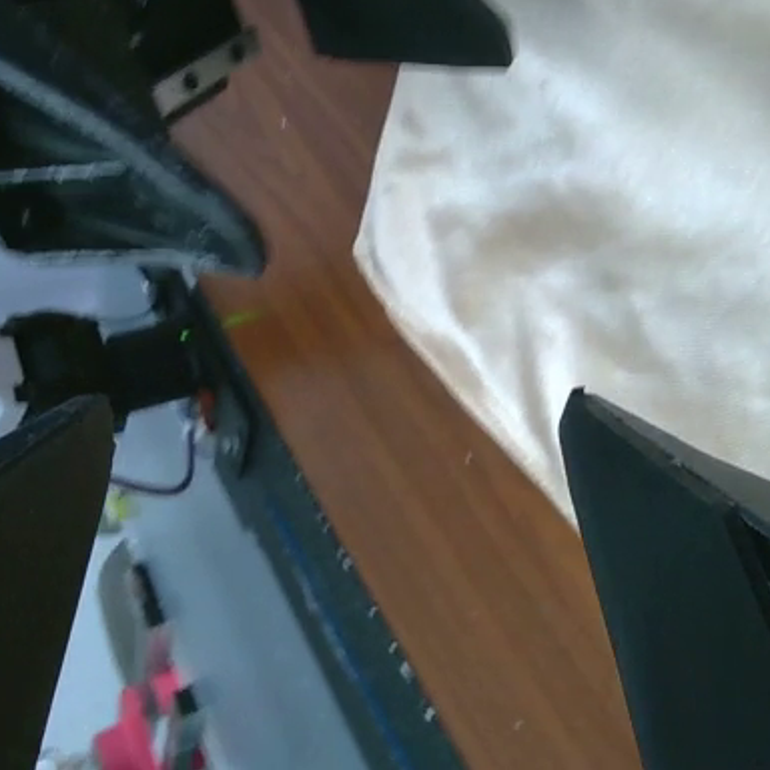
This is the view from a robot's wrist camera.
Does the end effector need a leftward or rightward shift to align with the cloth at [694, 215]?
[A] left
[B] right
-> B
Estimate how much forward motion is left before the fingertips come level with the cloth.
[A] 0.153 metres
[B] 0.076 metres
[C] 0.108 metres
-> B
